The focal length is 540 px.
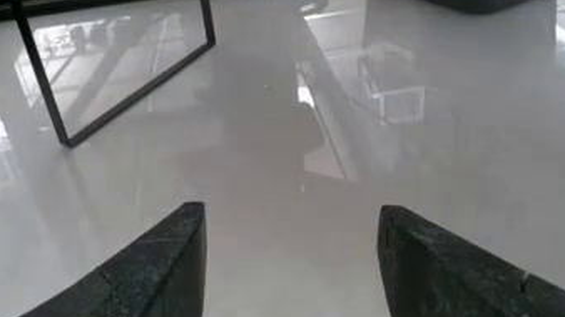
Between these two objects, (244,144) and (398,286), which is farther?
(244,144)

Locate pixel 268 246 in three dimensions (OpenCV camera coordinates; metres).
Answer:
(-0.009, 0.051, 0.317)

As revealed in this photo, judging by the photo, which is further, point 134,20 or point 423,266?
point 134,20

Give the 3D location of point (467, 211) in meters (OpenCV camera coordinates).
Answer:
(0.107, 0.030, 0.328)

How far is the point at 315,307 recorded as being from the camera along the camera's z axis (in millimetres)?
277

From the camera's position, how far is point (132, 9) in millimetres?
735

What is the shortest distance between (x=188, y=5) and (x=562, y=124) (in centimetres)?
49.8

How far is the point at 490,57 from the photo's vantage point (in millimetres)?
497

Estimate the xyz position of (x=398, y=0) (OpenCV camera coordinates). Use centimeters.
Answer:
(13.6, -18.8, 64.4)

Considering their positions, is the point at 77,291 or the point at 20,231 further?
the point at 20,231

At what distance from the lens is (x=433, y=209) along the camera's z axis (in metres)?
0.332

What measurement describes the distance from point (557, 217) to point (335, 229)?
0.124 metres

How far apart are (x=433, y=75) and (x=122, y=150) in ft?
0.891

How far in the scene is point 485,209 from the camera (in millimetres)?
328

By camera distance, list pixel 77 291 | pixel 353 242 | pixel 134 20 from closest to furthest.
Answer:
pixel 77 291 < pixel 353 242 < pixel 134 20

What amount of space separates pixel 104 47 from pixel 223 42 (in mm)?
147

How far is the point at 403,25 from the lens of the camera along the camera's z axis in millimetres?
579

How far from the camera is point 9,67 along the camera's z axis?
595 millimetres

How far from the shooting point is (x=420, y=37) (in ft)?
1.799

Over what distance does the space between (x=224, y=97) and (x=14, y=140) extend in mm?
188

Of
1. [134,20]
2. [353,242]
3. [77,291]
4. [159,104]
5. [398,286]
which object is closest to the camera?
[77,291]

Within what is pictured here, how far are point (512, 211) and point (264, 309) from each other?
0.156 meters

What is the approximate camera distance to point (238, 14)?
2.202 feet
